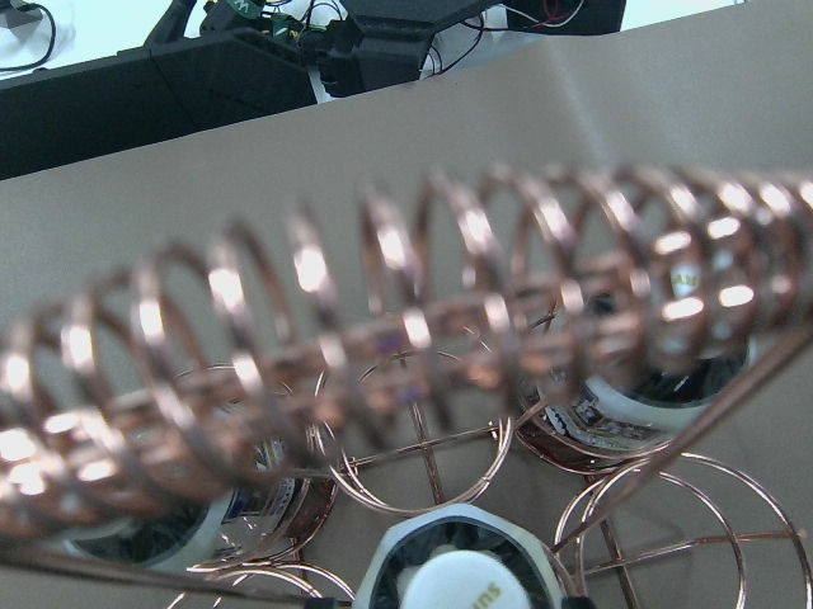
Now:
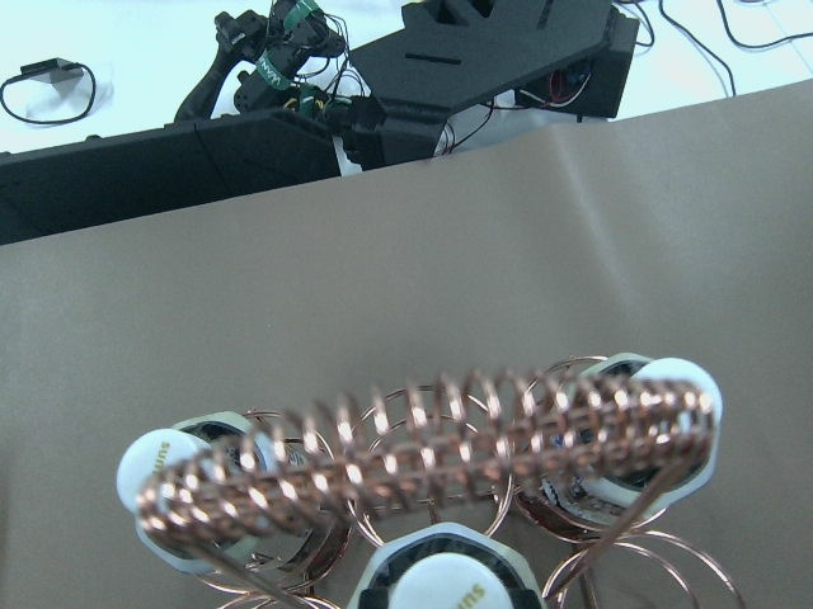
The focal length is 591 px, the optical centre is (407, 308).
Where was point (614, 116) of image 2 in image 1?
[616, 31]
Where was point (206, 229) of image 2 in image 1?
[169, 166]
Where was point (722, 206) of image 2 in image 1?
[737, 119]
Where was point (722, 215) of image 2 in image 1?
[738, 128]
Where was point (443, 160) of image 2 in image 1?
[429, 82]
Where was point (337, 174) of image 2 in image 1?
[312, 102]
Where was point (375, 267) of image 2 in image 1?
[355, 200]
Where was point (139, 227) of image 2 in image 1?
[96, 168]
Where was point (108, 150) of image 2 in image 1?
[55, 82]
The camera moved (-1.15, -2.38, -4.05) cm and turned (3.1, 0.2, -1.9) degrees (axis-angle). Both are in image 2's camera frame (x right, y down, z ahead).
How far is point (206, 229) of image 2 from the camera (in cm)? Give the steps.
Match in image 1: (169, 166)
Lens distortion: small
With the camera's turn undone = (169, 166) rotated by (-3.1, -0.2, 1.9) degrees = (174, 192)
Disparity in y = 192 − 229 = -37 px
Pixels from centre = 192 − 308 = -116 px
Depth = (focal length × move down − pixels from centre × move ahead) ÷ disparity = (591 × (-2.38) − (-116) × (-4.05)) ÷ (-37) = (-1406.58 − 469.8) ÷ (-37) = -1876.38 ÷ (-37) = 50.7 cm
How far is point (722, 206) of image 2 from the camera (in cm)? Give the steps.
Match in image 1: (737, 119)
Lens distortion: small
With the camera's turn undone = (737, 119) rotated by (-3.1, -0.2, 1.9) degrees = (735, 165)
Disparity in y = 165 − 206 = -41 px
Pixels from centre = 165 − 308 = -143 px
Depth = (focal length × move down − pixels from centre × move ahead) ÷ disparity = (591 × (-2.38) − (-143) × (-4.05)) ÷ (-41) = (-1406.58 − 579.15) ÷ (-41) = -1985.73 ÷ (-41) = 48.4 cm
